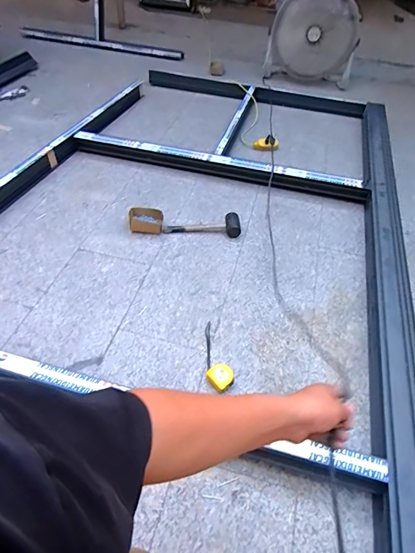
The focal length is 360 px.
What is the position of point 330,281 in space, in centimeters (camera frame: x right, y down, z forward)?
(45.0, 2.0, 133.6)

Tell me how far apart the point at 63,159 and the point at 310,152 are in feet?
4.249

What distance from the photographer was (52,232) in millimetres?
1442

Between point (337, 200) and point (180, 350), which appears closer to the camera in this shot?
point (180, 350)

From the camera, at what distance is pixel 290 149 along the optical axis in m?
2.009

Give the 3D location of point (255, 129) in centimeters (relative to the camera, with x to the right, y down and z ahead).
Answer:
(27.8, -85.2, 210.6)

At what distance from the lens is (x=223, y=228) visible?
4.868 feet

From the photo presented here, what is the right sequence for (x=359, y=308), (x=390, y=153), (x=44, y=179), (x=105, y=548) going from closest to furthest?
1. (x=105, y=548)
2. (x=359, y=308)
3. (x=44, y=179)
4. (x=390, y=153)

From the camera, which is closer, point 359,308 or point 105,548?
point 105,548

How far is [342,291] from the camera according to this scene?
130.7 cm

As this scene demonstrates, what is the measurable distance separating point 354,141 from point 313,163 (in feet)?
1.092

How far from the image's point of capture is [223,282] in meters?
1.300

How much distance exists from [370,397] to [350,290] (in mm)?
407

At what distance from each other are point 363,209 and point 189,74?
1.669 meters

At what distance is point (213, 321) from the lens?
3.880ft

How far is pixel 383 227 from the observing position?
141.3cm

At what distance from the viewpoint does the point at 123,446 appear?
0.320 meters

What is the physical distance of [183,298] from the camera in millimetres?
1244

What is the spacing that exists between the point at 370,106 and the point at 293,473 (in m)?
2.218

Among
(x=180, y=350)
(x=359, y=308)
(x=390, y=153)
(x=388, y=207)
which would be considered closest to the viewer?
(x=180, y=350)

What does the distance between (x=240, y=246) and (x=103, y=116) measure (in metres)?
1.164

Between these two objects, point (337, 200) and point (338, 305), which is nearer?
point (338, 305)

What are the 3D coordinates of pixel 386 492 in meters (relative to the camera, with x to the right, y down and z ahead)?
(0.408, 0.492, 0.828)
